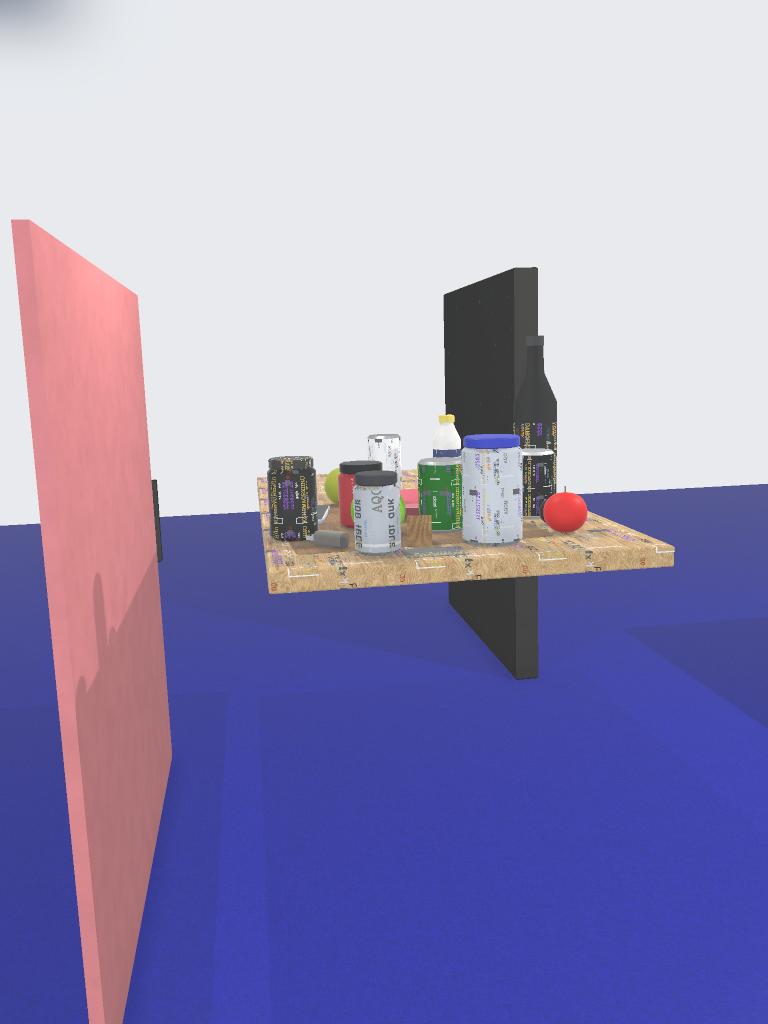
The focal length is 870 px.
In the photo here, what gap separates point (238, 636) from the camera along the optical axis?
3164mm

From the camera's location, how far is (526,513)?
1.432 metres

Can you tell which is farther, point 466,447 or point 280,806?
point 280,806

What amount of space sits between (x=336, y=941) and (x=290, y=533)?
718 millimetres

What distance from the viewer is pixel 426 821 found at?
6.047 ft

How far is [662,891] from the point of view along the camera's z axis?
1.577 metres

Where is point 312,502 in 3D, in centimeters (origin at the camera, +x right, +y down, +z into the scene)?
(-10.8, -1.4, 130.7)

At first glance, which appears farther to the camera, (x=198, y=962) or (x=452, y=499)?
(x=198, y=962)

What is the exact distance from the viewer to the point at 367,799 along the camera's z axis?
1.944m

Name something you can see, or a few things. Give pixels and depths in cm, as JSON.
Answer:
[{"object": "jar", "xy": [377, 513], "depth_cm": 117.1}]

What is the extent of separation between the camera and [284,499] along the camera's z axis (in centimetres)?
128.9

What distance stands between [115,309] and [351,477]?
62.0 centimetres

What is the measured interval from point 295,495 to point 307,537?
2.63 inches

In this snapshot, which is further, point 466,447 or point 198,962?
point 198,962

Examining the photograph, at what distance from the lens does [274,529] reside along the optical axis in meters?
1.307

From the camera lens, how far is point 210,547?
15.669ft

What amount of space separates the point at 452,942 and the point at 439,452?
86.3cm

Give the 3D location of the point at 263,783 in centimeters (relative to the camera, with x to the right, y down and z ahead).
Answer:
(-28.3, 63.7, 203.4)
